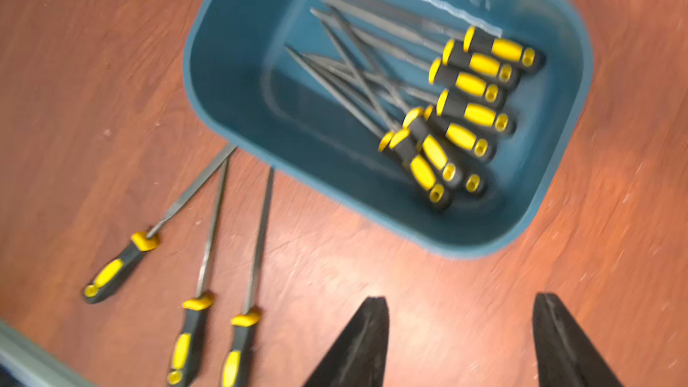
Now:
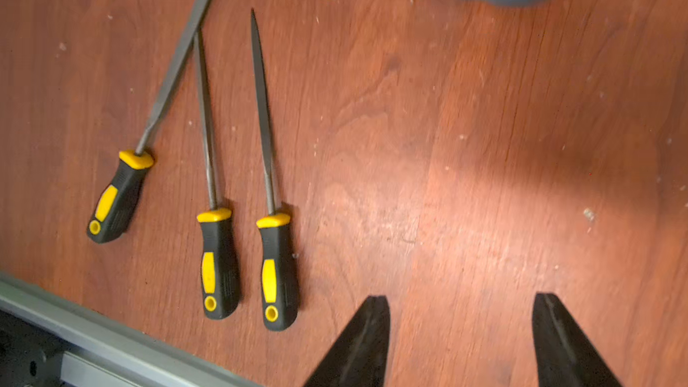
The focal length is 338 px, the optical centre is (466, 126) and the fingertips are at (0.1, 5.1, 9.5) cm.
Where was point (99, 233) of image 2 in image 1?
[93, 296]
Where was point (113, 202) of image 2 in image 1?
[116, 273]
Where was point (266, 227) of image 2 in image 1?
[238, 325]
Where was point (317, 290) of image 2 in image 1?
[264, 381]
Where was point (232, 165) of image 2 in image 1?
[222, 265]
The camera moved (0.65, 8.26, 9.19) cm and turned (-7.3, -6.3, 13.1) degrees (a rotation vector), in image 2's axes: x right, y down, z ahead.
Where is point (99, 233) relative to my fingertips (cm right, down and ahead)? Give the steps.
Match in image 1: (93, 296)
Lens distortion: small
Corrected for the turn = (93, 296) rotated by (7.3, 6.3, -13.1) degrees = (220, 295)
Parallax in x = 220 - 99 = 121 px
Pixels from centre = 220 - 466 = -246 px
Depth = (focal length * move right - pixels from centre * move ahead) / parallax = (338 * 0.65 - (-246) * 9.19) / 121 = (219.7 - (-2260.74)) / 121 = 2480.44 / 121 = 20.5 cm
Right of the camera: about -22.4 cm
Down from the camera: about 6.1 cm
From the fingertips = (right, down, depth) - fingertips = (-22.4, 6.1, 20.5) - (0.1, 5.1, 9.5) = (-22.5, 1.0, 11.0) cm
Between the fingers? no
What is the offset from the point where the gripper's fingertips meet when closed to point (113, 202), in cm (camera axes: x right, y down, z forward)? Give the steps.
Match in image 1: (116, 273)
Lens distortion: small
Corrected for the turn = (116, 273) rotated by (7.3, 6.3, -13.1) degrees = (231, 274)
Parallax in x = 231 - 113 = 118 px
Pixels from centre = 231 - 466 = -235 px
Depth = (focal length * move right - pixels from centre * move ahead) / parallax = (338 * 0.65 - (-235) * 9.19) / 118 = (219.7 - (-2159.65)) / 118 = 2379.35 / 118 = 20.2 cm
Right of the camera: about -21.2 cm
Down from the camera: about 4.3 cm
From the fingertips = (right, down, depth) - fingertips = (-21.2, 4.3, 20.2) - (0.1, 5.1, 9.5) = (-21.3, -0.8, 10.7) cm
Between the fingers? no
